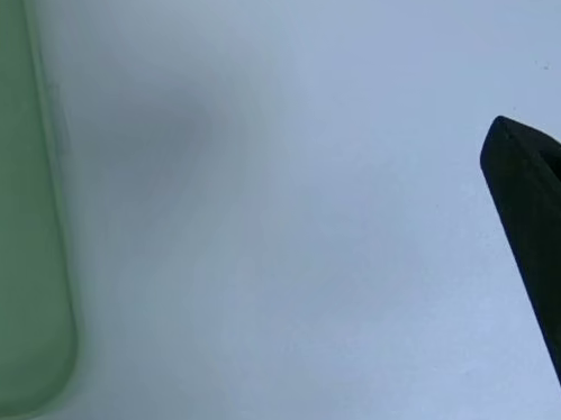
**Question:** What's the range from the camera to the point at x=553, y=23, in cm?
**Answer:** 31.6 cm

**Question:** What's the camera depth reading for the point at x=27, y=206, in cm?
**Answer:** 30.8 cm

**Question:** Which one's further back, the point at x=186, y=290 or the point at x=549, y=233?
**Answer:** the point at x=186, y=290

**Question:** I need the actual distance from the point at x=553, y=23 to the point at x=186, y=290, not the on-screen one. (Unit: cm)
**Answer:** 18.5 cm

